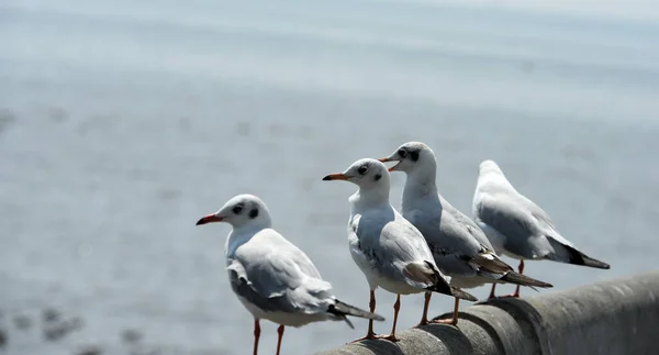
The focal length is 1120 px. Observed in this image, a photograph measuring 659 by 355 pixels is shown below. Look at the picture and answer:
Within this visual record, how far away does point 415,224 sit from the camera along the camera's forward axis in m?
6.45

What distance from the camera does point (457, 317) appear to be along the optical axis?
6.39 m

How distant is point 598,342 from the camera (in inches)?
271

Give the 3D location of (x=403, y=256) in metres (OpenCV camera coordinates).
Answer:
(0.38, 0.40, 5.72)

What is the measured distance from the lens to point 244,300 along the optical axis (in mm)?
5559

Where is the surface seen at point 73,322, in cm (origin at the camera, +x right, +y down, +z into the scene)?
(-387, 219, 1692)

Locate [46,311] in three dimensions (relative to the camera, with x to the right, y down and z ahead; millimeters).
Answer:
(-4327, 2050, 17172)

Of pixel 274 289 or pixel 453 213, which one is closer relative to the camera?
pixel 274 289

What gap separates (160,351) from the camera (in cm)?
1608

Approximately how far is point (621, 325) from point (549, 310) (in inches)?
24.9

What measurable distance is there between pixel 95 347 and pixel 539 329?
34.4ft

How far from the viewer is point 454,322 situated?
627 centimetres

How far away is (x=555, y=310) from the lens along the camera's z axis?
6.70 metres

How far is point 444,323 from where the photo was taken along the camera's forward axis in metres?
6.28

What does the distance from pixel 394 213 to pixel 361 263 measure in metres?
0.38

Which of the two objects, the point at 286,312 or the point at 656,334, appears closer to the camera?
the point at 286,312

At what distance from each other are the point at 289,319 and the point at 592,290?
2384 millimetres

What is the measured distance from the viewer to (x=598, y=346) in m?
6.88

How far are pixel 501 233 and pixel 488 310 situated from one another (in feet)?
2.17

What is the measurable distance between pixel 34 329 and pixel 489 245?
11.5 m
